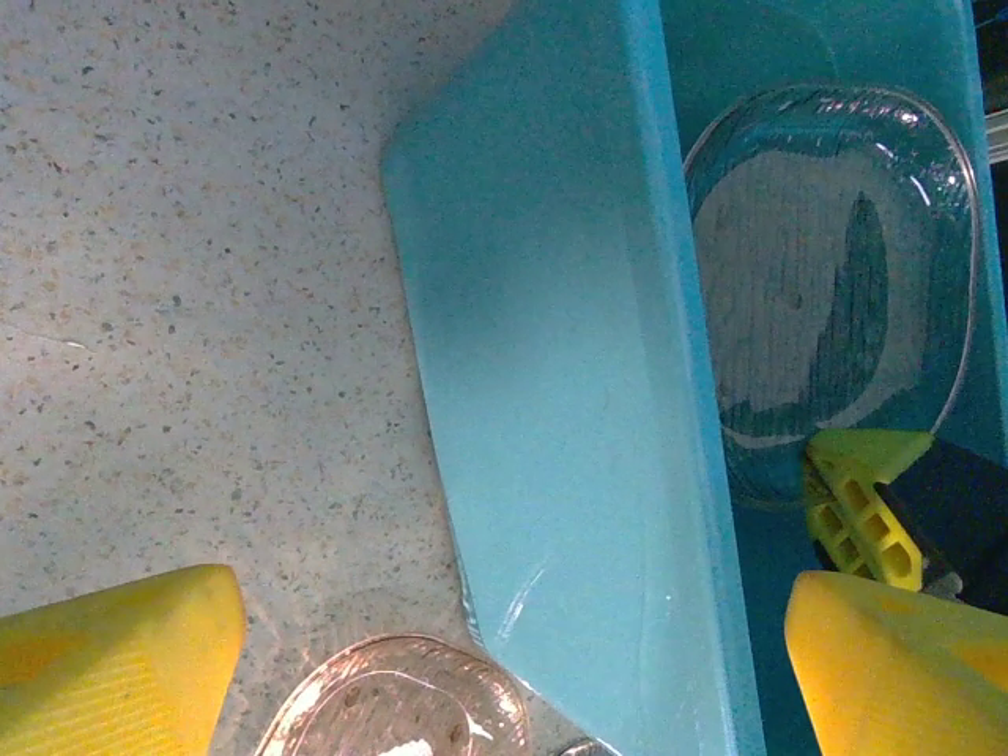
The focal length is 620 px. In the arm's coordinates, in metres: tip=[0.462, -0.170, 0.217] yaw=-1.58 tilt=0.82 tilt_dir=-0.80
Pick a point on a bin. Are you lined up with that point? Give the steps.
Bin: pixel (624, 591)
Spot straight below the gripper: (223, 484)
Gap right in the image ≈ 0.088 m
Gap up in the image ≈ -0.026 m
Image right, in the arm's axes = (cos(yaw), sin(yaw)) = (cos(-1.58), sin(-1.58)) = (-0.009, -1.000)
Image up, in the arm's axes = (-sin(yaw), cos(yaw)) = (1.000, -0.009)
Move = gap right × image right + gap up × image up = 0.088 × (-0.009, -1.000) + (-0.026) × (1.000, -0.009) = (-0.027, -0.088) m
Goal = tip + move = (0.462, -0.170) + (-0.027, -0.088) = (0.435, -0.258) m
Distance to move = √((-0.027)² + (-0.088)²) = 0.092 m
Lined up (within 0.02 m)? 0.092 ≥ 0.02, so no
